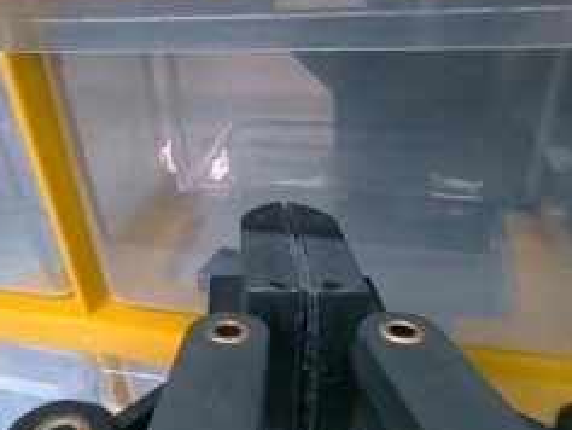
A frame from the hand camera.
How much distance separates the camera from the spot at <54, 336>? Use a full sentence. Seen from the camera, the spot at <54, 336> lies at a depth of 13.6 centimetres.
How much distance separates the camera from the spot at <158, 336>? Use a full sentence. Seen from the camera, the spot at <158, 336> lies at a depth of 12.5 centimetres.
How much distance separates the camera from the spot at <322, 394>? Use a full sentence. Seen from the camera, the spot at <322, 394> lies at a depth of 8.6 centimetres.
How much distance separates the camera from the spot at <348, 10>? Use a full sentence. Seen from the camera, the spot at <348, 10> lies at a depth of 8.0 centimetres.
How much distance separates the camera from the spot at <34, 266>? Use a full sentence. Seen from the camera, the spot at <34, 266> lies at a depth of 13.3 centimetres.
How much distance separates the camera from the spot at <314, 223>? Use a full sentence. Seen from the camera, the spot at <314, 223> lies at a depth of 11.4 centimetres.
